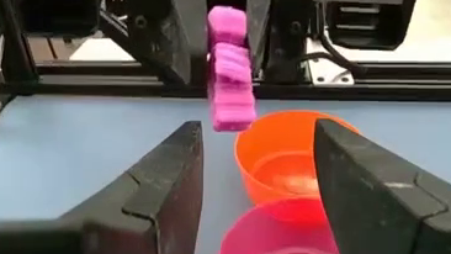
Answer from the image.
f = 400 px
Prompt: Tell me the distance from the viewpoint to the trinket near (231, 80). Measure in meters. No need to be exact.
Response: Approximately 0.11 meters.

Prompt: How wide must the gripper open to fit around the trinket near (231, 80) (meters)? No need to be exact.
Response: I'd put it at 0.01 meters.

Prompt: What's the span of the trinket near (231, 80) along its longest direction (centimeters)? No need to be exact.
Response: Probably 4 centimeters.

